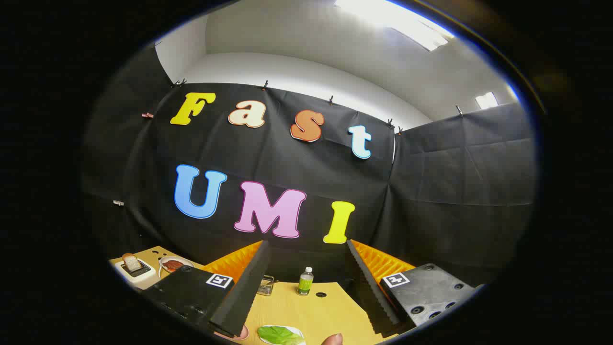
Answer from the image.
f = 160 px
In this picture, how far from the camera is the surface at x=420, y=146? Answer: Roughly 89.2 cm.
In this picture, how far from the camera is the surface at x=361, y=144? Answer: Roughly 102.7 cm.
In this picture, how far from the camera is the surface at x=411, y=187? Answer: Roughly 87.9 cm.
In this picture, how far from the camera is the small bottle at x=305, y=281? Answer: Roughly 56.4 cm.
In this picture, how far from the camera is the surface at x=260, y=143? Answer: Roughly 82.7 cm.
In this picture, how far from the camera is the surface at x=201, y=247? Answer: Roughly 64.5 cm.
